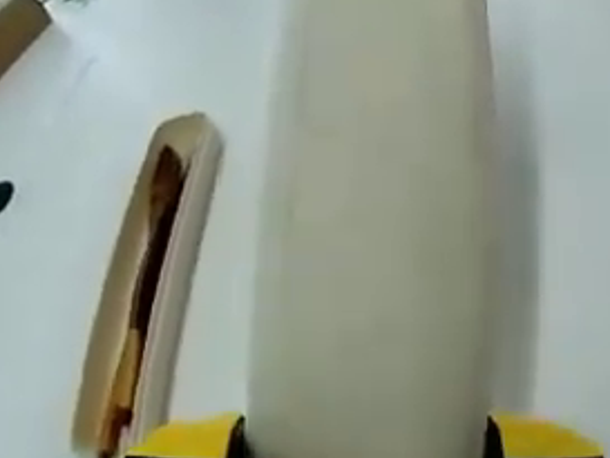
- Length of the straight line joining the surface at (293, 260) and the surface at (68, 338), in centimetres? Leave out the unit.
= 27.6
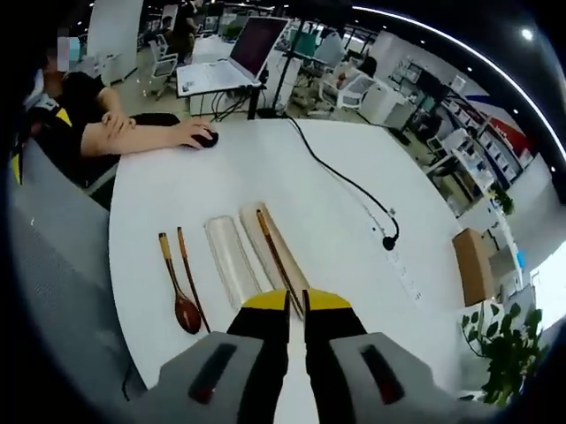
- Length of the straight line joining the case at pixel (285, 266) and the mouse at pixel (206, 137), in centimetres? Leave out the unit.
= 36.2
